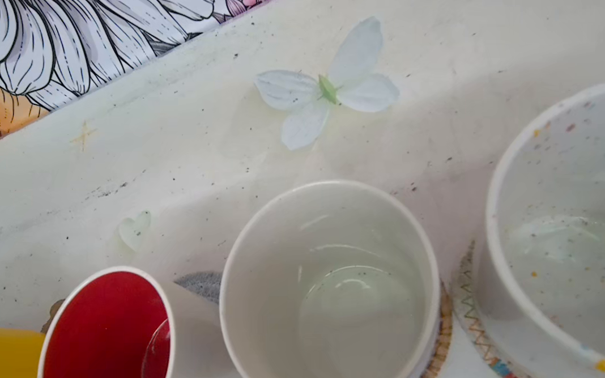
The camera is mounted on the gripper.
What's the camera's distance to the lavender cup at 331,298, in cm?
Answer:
The lavender cup at 331,298 sits about 22.1 centimetres away.
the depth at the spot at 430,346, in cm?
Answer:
The spot at 430,346 sits about 12.9 centimetres away.
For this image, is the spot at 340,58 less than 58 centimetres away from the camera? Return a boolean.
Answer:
True
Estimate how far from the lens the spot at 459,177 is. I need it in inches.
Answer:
The camera is 9.6 inches from the spot at 459,177.
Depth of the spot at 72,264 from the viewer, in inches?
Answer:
That's 12.4 inches.
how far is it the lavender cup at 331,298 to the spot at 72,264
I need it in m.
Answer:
Looks like 0.238 metres.
